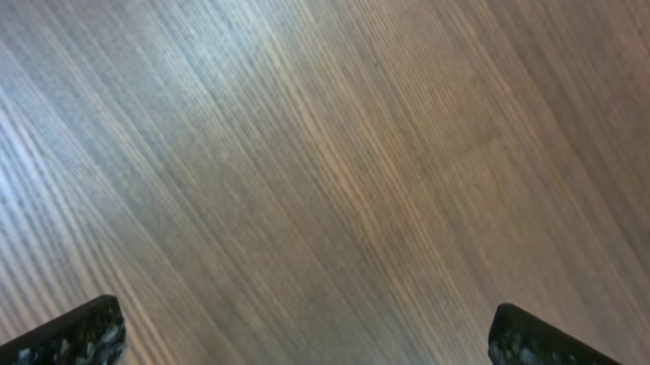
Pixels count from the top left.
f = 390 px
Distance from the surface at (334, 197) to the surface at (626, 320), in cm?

20.2 cm.

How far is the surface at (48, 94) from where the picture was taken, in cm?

19.4 cm.

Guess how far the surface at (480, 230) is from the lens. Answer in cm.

22.9 cm.

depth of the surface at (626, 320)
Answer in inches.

9.6 in.

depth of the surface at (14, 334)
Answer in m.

0.200 m.

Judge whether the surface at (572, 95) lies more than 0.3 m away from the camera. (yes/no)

No.

